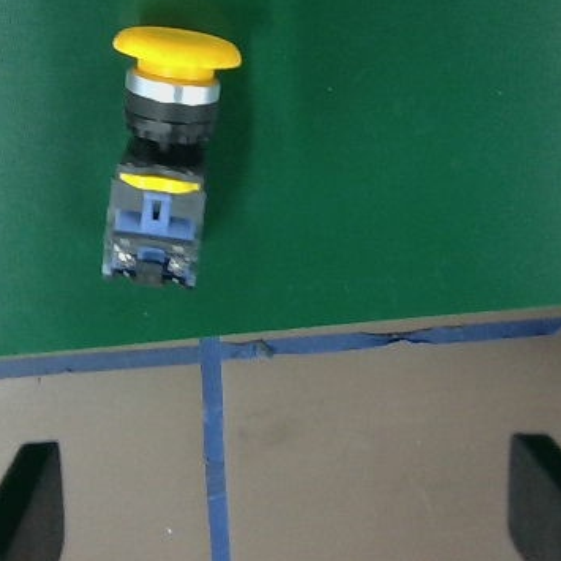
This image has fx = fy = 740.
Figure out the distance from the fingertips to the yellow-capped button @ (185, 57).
11.9 centimetres
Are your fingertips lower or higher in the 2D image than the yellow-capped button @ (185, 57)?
lower
